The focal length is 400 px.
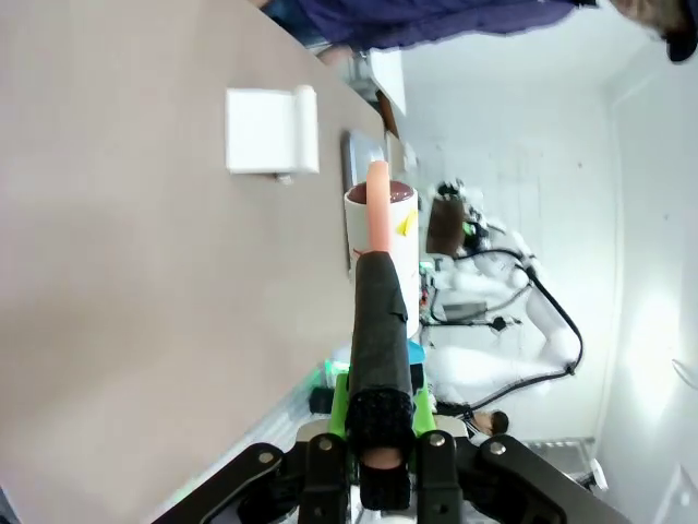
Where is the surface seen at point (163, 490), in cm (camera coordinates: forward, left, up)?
(32.0, 18.4, -22.0)

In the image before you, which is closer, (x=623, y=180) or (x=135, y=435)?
(x=135, y=435)

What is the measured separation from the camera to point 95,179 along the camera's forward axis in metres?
0.270

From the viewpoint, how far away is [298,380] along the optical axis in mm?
631

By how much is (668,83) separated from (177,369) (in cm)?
310.4

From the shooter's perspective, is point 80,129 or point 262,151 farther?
point 262,151

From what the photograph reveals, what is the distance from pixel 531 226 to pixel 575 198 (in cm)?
52.2

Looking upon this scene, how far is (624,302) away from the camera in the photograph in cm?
305.9

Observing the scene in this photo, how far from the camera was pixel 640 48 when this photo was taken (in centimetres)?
208.2

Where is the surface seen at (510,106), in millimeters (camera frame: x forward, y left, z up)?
(3389, -1564, 1557)

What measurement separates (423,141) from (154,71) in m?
3.718

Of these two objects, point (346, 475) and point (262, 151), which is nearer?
point (346, 475)

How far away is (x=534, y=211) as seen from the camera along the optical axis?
347.7 centimetres

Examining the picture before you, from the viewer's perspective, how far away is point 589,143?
10.358 feet

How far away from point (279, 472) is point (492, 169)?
3.879m

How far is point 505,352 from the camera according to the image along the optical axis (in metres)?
3.697

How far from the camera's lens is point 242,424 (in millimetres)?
470
